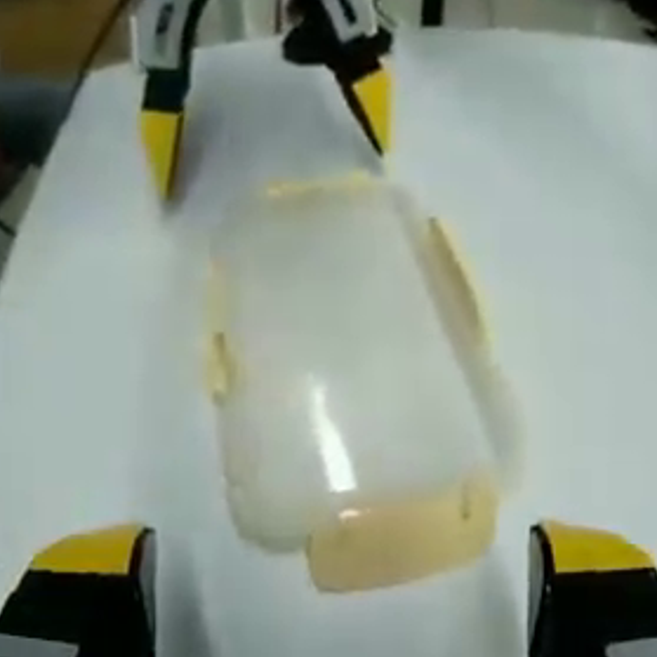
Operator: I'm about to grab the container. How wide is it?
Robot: 0.116m
